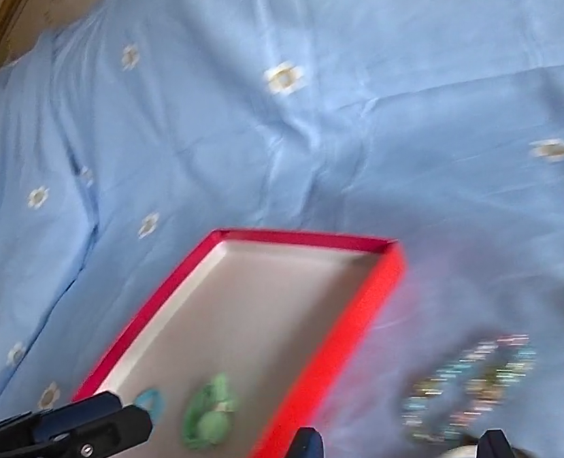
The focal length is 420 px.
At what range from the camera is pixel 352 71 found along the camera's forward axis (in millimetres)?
466

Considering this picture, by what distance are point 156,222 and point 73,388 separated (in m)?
0.29

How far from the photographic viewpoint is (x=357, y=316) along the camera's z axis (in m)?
0.24

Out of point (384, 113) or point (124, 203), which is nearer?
point (384, 113)

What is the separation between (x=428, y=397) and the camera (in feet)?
0.62

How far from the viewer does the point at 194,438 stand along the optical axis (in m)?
0.24

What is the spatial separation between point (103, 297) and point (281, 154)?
1.082 feet

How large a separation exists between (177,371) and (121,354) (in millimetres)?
72

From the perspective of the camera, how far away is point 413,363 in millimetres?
214

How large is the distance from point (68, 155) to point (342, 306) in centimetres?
79.6

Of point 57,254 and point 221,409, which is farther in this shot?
point 57,254

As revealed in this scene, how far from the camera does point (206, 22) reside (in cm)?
53.6

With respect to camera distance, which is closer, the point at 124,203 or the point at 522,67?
the point at 522,67

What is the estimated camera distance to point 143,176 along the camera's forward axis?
708mm

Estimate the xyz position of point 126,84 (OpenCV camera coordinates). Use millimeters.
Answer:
(-284, -263, 675)

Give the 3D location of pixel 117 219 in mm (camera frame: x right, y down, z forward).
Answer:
(-320, -33, 769)

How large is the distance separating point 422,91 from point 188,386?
36.6 centimetres

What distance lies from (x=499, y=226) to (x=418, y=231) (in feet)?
0.21

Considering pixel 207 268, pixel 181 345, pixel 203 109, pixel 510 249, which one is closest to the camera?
pixel 510 249

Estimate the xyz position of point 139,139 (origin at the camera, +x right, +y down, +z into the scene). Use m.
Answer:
(-0.254, -0.163, 0.695)

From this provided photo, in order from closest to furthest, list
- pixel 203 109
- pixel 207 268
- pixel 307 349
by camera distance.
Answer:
1. pixel 307 349
2. pixel 207 268
3. pixel 203 109

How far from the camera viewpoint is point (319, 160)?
491 millimetres

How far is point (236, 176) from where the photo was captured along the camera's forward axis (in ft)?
1.83
